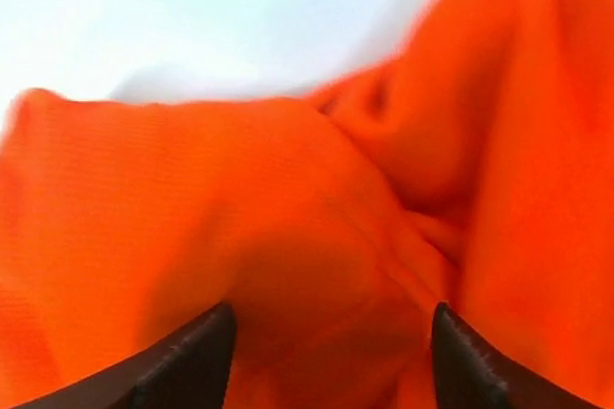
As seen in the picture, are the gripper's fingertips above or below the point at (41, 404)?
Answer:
The gripper's fingertips appear above the point at (41, 404) in the picture.
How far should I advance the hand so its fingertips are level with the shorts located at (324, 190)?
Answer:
The shorts located at (324, 190): 0.030 m.
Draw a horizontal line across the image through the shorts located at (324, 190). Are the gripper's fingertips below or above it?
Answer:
The gripper's fingertips appear below the shorts located at (324, 190) in the image.
